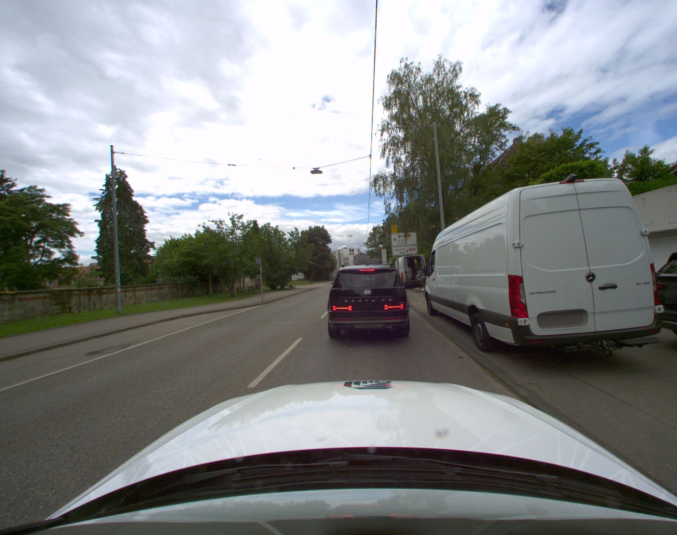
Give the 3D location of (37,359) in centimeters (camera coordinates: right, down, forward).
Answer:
(-697, 213, 748)

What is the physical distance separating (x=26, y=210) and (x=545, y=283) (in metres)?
53.9

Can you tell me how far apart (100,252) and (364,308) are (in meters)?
53.6

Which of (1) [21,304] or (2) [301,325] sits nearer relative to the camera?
(2) [301,325]

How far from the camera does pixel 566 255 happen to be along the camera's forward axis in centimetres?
364

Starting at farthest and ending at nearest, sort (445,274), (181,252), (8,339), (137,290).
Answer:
(181,252)
(137,290)
(8,339)
(445,274)

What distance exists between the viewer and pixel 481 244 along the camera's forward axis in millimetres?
4812

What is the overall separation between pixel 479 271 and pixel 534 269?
1184 mm

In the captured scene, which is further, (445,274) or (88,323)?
(88,323)

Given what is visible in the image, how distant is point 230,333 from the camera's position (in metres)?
8.35

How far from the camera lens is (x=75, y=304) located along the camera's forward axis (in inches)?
659

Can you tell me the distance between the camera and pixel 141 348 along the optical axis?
769 cm

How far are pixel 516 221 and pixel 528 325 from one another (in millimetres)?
1403

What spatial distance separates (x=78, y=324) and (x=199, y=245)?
13.8 m

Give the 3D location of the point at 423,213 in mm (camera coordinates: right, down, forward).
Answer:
(5890, -3627, 19539)

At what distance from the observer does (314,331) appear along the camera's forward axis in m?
7.70

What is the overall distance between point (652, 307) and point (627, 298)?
1.24 ft

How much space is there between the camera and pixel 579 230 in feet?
12.0

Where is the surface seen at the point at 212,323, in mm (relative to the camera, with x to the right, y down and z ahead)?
(-4667, 2071, 11497)

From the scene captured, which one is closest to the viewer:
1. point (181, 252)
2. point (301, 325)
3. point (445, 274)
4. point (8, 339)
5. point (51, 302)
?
point (445, 274)

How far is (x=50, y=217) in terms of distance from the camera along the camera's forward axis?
42.6 meters

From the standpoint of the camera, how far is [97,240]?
153ft
